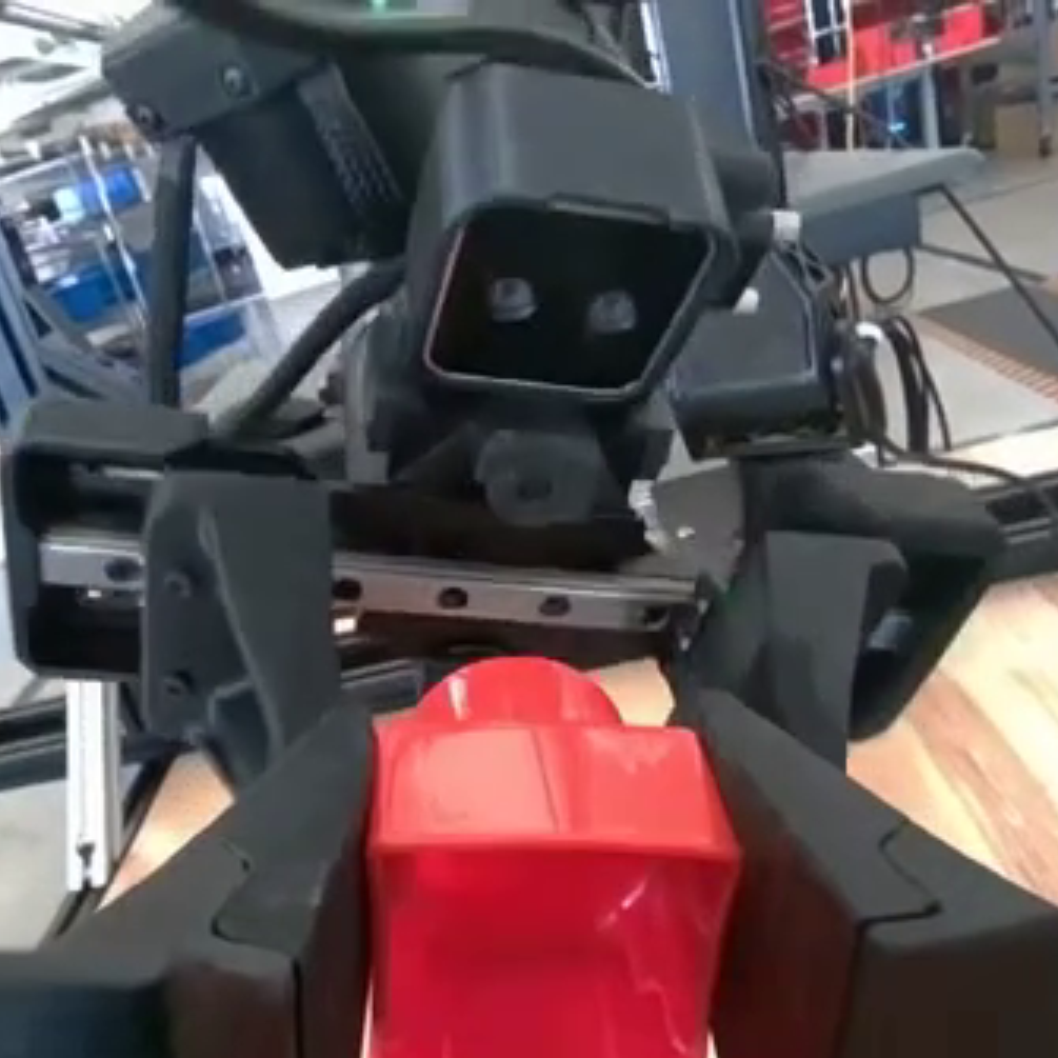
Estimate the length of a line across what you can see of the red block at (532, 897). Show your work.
Real size ≈ 2.9 cm
Opposite edges: (370, 895), (730, 900)
Size in the image = √((730 - 370)² + (900 - 895)²) = 360 px
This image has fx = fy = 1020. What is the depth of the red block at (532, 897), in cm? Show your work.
Depth = focal length × real size / size in the image = 1020 × 2.9 / 360 = 8.2 cm
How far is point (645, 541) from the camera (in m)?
0.199
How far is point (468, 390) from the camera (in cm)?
18.5
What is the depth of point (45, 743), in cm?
62.6
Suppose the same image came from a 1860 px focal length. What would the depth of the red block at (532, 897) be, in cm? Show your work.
Depth = focal length × real size / size in the image = 1860 × 2.9 / 360 = 15.0 cm
